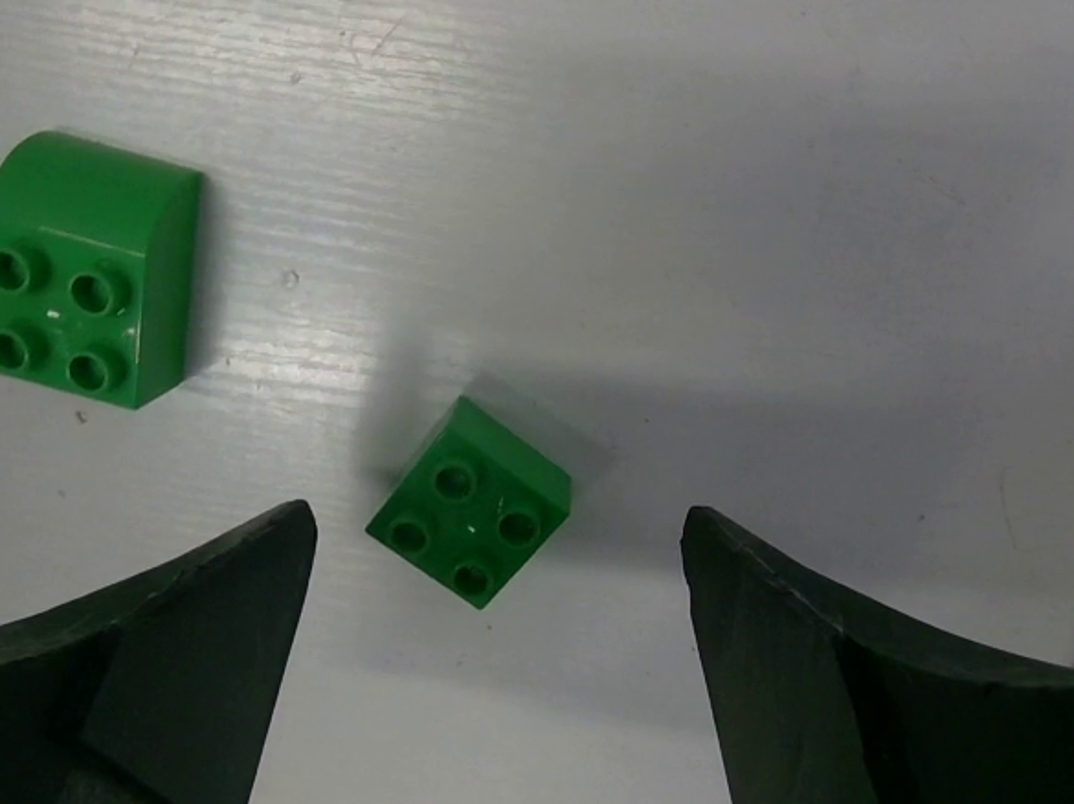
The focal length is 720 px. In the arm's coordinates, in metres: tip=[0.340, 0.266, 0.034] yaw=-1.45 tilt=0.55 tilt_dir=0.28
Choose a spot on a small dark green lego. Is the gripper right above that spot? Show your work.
Small dark green lego: at (89, 221)
Where the gripper would land: (495, 522)
Error right in the picture ≈ -0.074 m
Error up in the picture ≈ 0.060 m
Picture right, in the arm's axes = (cos(yaw), sin(yaw)) = (cos(-1.45), sin(-1.45)) = (0.121, -0.993)
Picture up, in the arm's axes = (-sin(yaw), cos(yaw)) = (0.993, 0.121)
Move = error right * picture right + error up * picture up = -0.074 * (0.121, -0.993) + 0.060 * (0.993, 0.121) = (0.051, 0.081) m
New position = tip + move = (0.340, 0.266) + (0.051, 0.081) = (0.391, 0.347) m
Length of the move = sqrt(0.051^2 + 0.081^2) = 0.096 m
Lined up (within 0.02 m)? 0.096 >= 0.02, so no
